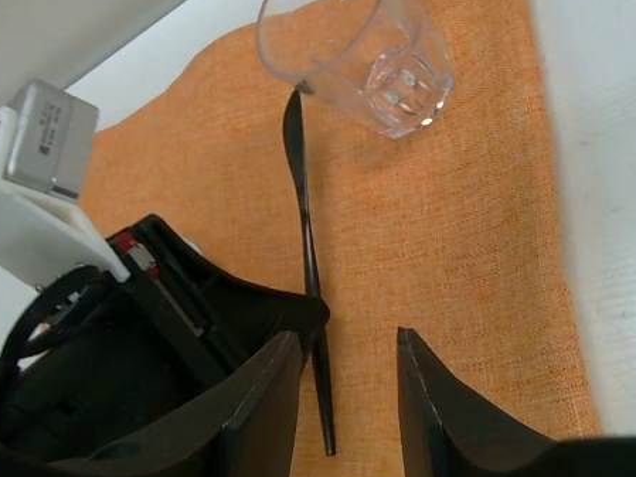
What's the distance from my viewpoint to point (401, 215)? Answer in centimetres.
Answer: It's 31.6 centimeters away.
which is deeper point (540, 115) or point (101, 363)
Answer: Point (540, 115) is farther.
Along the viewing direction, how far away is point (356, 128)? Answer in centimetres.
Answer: Its depth is about 35.9 centimeters.
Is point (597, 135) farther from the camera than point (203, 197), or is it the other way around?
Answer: Point (203, 197) sits farther back.
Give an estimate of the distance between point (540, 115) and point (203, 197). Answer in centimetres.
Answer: The distance is about 24.3 centimeters.
